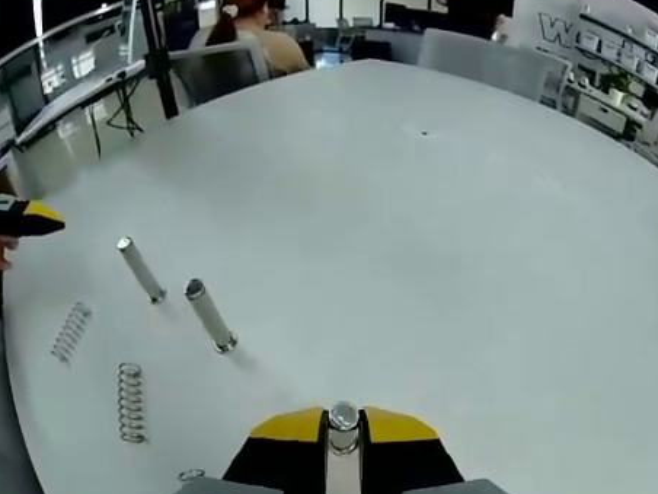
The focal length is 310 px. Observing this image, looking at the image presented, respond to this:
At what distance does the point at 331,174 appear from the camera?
1.104 ft

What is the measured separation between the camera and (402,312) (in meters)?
0.20

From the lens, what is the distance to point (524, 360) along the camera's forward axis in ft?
0.54

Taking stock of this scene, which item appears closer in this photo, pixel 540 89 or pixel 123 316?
pixel 123 316

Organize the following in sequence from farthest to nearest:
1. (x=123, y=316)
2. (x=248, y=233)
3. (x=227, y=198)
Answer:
(x=227, y=198), (x=248, y=233), (x=123, y=316)

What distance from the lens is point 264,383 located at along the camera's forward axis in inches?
6.49

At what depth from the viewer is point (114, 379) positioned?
16.2 centimetres

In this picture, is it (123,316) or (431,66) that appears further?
(431,66)

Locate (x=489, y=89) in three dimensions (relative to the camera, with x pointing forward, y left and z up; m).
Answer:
(0.754, -0.477, 0.487)

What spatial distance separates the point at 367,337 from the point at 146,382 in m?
0.15

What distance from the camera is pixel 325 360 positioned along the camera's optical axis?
17.5 centimetres

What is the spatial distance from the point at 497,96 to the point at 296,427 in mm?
896

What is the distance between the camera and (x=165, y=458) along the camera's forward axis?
0.13 meters

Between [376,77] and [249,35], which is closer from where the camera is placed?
[376,77]

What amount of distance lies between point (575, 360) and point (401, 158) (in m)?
0.29

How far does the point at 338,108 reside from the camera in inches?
20.62

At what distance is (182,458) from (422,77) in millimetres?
964

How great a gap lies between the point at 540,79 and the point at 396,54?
165.44 inches

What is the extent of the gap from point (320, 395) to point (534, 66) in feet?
3.66

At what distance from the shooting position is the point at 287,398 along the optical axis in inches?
6.20

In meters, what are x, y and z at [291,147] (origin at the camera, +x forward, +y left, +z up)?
(0.395, 0.049, 0.133)

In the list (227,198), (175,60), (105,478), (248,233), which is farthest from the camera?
(175,60)

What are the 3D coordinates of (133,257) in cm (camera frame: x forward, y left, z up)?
(18.3, 13.6, -0.4)
